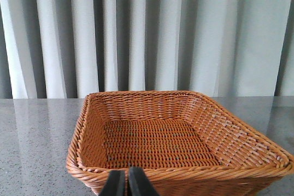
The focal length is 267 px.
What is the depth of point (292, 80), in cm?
80.3
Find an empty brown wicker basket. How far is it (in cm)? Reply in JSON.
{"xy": [185, 177], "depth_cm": 25.6}
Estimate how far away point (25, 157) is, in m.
0.435
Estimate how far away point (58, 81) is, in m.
0.757
